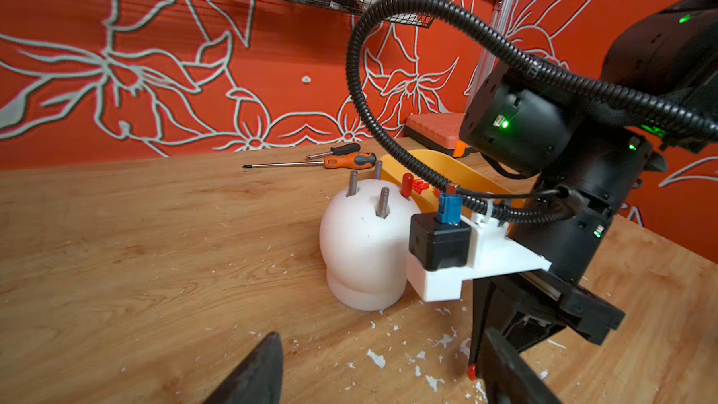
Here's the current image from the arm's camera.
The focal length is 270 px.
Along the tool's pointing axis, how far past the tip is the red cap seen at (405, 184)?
18.7cm

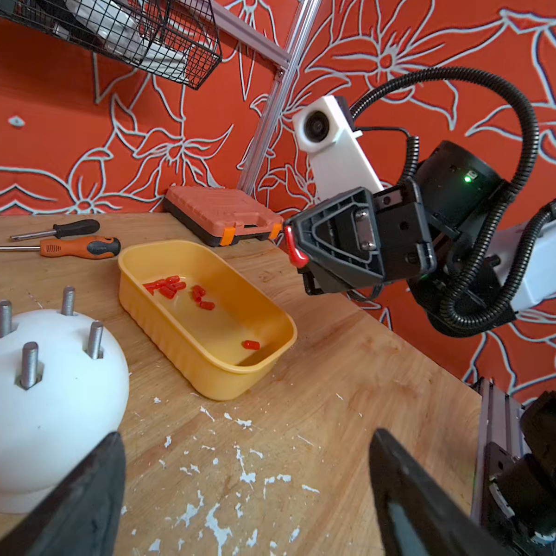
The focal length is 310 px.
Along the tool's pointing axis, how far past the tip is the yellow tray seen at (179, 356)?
21.7cm

